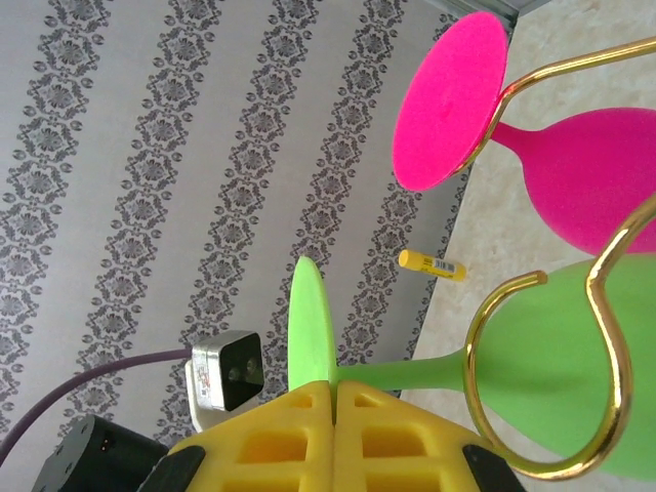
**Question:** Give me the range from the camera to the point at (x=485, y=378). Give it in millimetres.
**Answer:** Around 129 mm.

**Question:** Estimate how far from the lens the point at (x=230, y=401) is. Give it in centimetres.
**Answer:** Around 24.0 cm.

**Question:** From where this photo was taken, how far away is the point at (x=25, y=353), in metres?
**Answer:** Around 0.578 m.

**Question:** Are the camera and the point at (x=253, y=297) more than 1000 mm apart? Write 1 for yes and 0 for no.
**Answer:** 0

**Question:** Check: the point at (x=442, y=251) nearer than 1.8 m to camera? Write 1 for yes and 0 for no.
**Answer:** 1

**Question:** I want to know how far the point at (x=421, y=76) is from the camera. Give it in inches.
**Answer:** Around 7.7 in.

